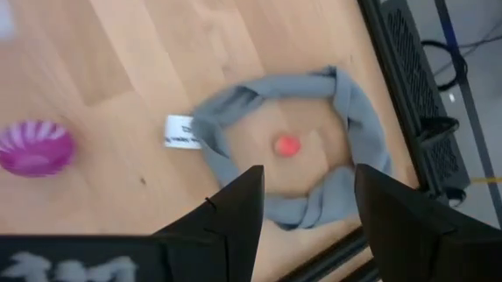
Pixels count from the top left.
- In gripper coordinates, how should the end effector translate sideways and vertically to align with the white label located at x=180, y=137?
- 12.2 cm to the left / 6.4 cm down
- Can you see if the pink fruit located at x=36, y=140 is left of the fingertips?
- yep
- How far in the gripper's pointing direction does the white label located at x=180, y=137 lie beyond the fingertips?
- 19.3 cm
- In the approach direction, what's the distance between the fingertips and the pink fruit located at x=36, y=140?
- 12.7 cm
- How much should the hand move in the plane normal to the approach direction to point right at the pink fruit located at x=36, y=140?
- 22.2 cm to the left / 4.0 cm down
